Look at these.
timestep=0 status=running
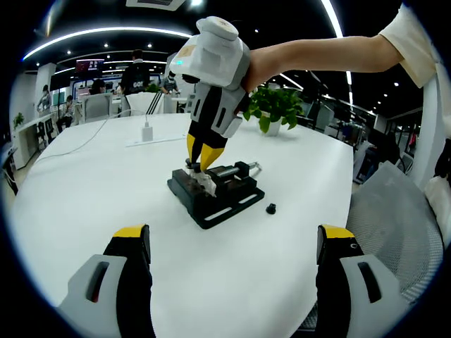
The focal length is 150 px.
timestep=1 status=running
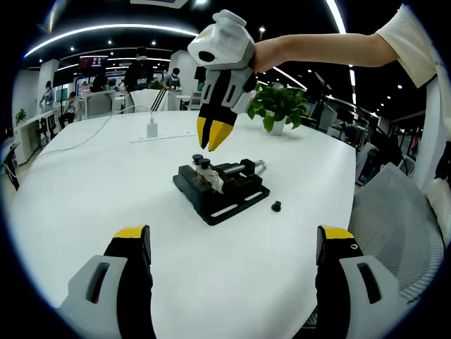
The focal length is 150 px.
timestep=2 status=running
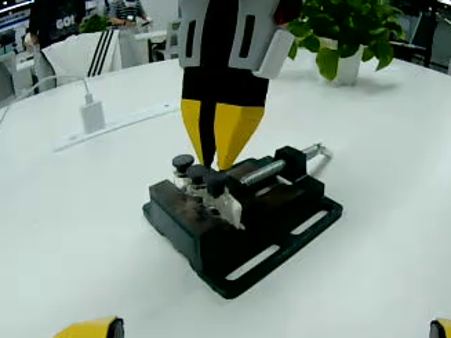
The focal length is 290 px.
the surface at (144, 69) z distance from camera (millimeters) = 988
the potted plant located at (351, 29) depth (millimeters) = 643
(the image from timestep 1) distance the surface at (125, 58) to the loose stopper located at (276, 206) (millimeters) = 6679
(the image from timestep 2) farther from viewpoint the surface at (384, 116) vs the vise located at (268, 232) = surface at (384, 116)
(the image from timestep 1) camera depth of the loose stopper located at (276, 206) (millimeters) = 248
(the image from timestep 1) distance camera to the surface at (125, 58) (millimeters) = 3482
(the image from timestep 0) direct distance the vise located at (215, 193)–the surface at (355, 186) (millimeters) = 2930
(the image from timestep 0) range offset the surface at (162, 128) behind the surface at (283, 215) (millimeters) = 387
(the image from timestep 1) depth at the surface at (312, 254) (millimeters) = 166
